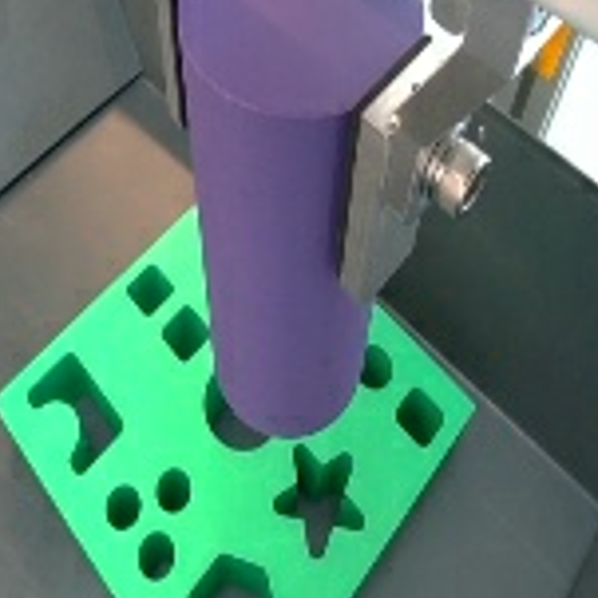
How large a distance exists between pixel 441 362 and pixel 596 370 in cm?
11.3

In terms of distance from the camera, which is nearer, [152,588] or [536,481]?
[152,588]

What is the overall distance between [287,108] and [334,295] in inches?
1.93

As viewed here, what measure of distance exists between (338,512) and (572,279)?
0.619 ft

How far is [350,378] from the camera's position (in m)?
0.186

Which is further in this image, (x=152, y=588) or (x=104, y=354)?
(x=104, y=354)

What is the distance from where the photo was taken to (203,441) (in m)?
0.397

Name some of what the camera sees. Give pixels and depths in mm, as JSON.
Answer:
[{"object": "green board", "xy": [235, 497], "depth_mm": 383}, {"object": "tall purple cylinder", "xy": [287, 180], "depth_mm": 121}]

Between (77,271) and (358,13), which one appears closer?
(358,13)

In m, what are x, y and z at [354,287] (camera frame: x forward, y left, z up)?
(0.139, -0.012, 0.002)

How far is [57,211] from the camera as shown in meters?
0.526

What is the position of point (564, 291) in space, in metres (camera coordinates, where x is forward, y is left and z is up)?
(0.413, -0.171, 0.004)

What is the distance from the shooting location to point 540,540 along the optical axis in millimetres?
441

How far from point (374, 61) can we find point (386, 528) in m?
0.303

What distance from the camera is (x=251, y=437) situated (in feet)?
1.475

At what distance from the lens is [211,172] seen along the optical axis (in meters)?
0.129

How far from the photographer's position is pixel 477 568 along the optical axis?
0.429 metres

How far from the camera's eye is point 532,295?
42.8cm
